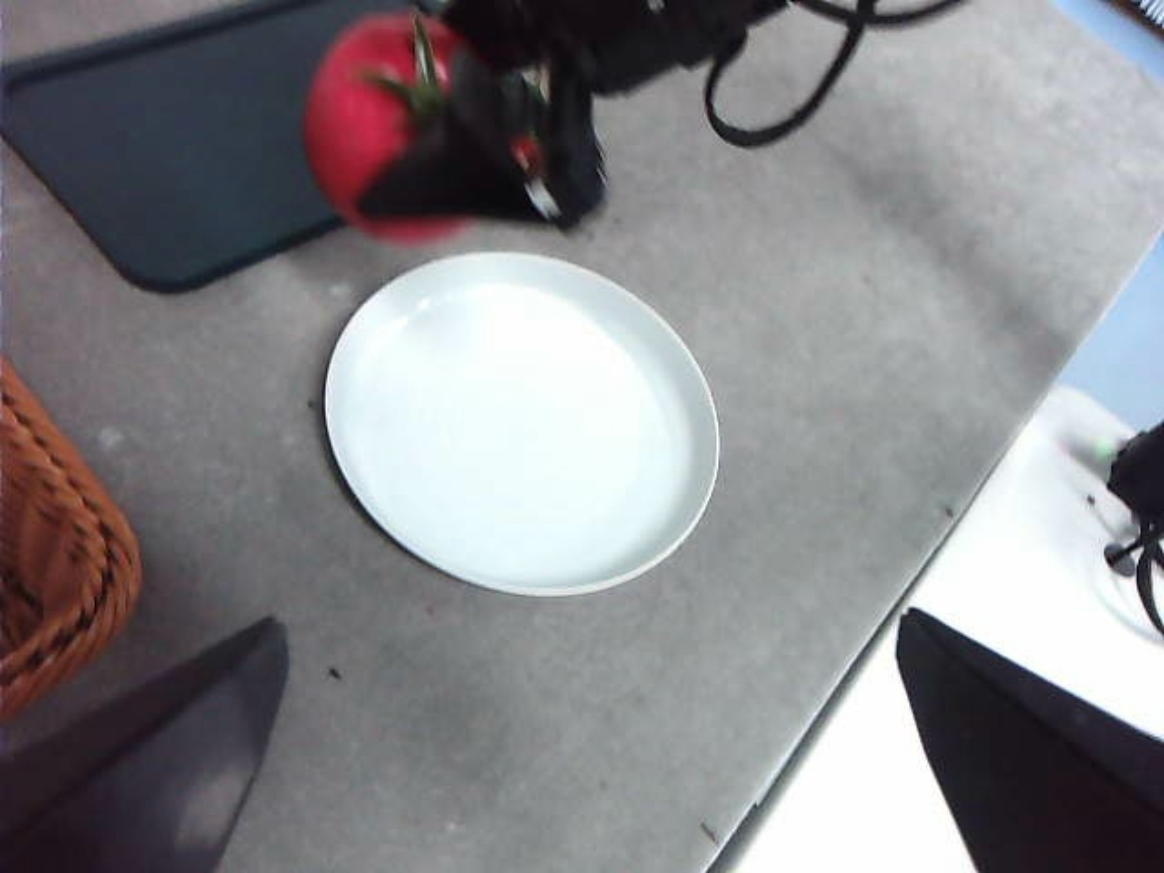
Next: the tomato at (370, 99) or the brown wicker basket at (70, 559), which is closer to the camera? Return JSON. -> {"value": "brown wicker basket"}
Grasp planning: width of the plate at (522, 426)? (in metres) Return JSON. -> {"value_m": 0.187}
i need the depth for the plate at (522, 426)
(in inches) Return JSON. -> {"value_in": 15.8}
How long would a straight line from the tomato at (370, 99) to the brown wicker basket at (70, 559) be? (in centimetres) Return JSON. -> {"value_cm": 20.4}
